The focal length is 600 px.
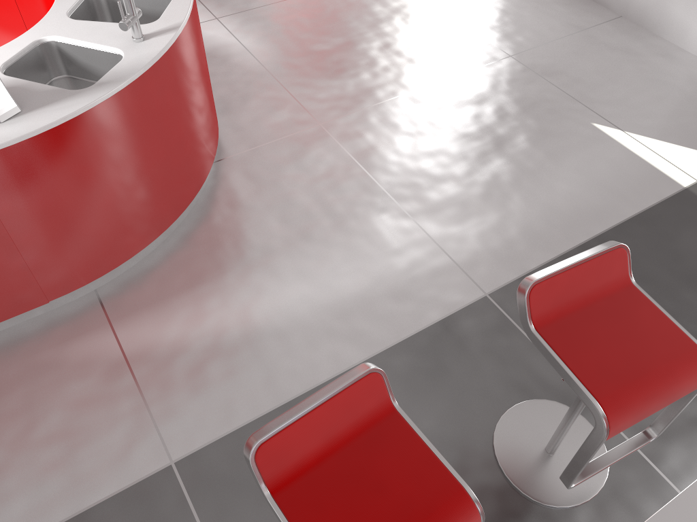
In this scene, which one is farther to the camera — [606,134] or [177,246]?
[606,134]

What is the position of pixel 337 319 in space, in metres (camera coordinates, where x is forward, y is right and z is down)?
(2.64, -0.05, 0.26)

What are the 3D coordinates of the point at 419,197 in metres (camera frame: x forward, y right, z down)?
(3.17, 0.37, -0.33)

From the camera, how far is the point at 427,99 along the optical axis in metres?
3.76

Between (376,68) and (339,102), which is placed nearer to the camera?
(339,102)

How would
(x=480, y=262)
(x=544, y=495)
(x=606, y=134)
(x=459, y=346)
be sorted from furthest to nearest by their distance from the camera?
(x=606, y=134), (x=480, y=262), (x=459, y=346), (x=544, y=495)

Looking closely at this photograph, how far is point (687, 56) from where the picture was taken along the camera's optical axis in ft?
13.6

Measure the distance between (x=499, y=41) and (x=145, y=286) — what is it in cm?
298

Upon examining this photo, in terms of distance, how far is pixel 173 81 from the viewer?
257 centimetres

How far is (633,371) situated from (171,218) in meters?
2.09

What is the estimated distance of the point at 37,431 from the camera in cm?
228

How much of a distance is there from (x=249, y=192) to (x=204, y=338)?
0.93 metres

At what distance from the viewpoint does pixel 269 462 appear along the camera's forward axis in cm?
140

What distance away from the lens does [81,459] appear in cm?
221

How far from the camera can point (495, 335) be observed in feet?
8.52

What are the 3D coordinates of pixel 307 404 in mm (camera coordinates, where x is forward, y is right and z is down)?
(1437, -98, 341)

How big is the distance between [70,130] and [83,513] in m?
1.35

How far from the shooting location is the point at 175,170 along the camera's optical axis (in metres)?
2.76

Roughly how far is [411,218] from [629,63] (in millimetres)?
2174

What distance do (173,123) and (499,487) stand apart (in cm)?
199

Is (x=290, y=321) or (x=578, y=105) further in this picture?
(x=578, y=105)

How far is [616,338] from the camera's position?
1.70 meters

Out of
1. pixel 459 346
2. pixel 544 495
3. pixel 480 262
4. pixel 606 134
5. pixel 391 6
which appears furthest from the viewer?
pixel 391 6
